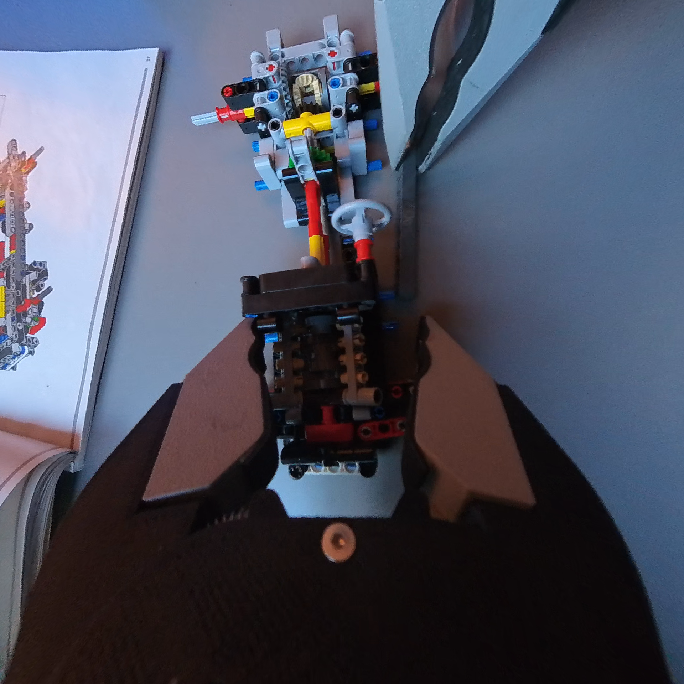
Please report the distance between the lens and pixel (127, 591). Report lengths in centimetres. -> Approximately 4.5 centimetres.
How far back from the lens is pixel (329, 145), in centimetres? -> Maybe 15.3 centimetres.
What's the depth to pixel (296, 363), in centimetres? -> 12.7 centimetres.
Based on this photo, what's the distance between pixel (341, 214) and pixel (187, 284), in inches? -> Estimated: 4.5 inches.
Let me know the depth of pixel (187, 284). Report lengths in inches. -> The camera is 6.9 inches from pixel (187, 284).
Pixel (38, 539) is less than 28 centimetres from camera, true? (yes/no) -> Yes
